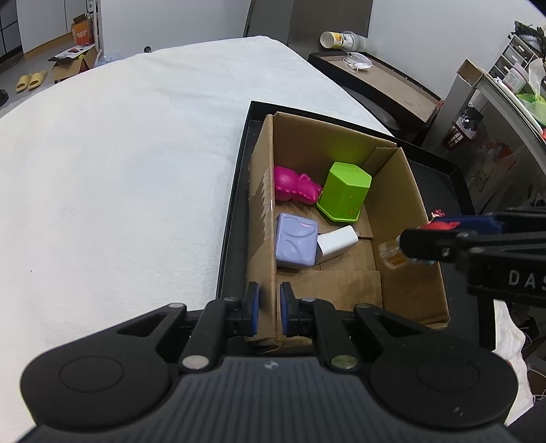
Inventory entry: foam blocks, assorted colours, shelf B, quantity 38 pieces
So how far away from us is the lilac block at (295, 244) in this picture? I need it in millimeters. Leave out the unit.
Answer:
221
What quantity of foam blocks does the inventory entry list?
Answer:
The entry lists 38 pieces.
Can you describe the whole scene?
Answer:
An open cardboard box sits in a black tray on a white-covered surface, with pink, green, lilac and white objects inside it. Parts of a black robot gripper are in the foreground and at the right. Yellow slippers and another cardboard box are on the floor in the background.
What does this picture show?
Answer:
It shows a robot gripper above an open cardboard box with a few colourful objects inside, resting on a black tray.
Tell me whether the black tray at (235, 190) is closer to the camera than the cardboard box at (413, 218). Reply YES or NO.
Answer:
NO
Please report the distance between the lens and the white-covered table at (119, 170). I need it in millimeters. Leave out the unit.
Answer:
275
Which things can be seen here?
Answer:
There is an open cardboard box, a green block, a lilac block, a pink object, a white object, a black tray, a black gripper and yellow slippers.
